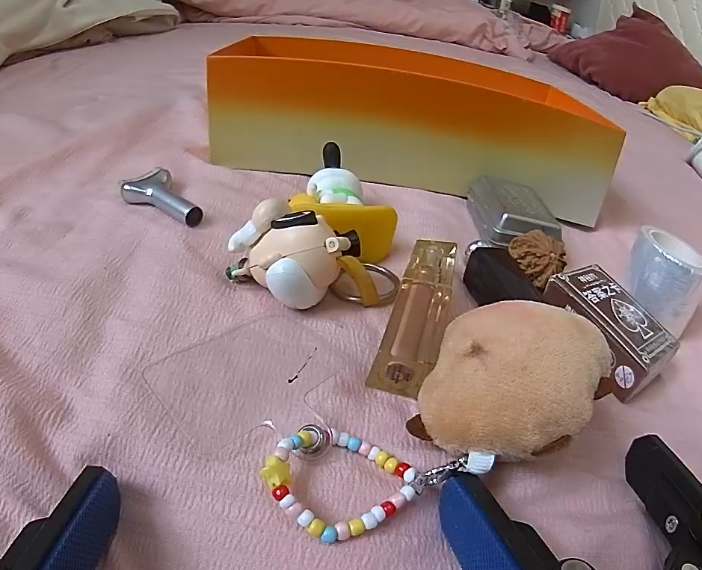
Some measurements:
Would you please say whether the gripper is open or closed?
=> It is open.
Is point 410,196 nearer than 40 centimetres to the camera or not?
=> Yes.
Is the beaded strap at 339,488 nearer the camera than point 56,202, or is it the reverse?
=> beaded strap at 339,488
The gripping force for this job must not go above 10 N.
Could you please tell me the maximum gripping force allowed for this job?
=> 10 N
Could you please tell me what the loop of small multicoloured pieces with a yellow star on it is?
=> It is a beaded strap.
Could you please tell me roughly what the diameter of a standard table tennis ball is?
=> About 40 mm
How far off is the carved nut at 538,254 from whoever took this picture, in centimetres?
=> 18.7
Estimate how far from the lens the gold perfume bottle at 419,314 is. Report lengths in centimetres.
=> 15.2
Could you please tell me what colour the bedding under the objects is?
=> The bedding is pink.
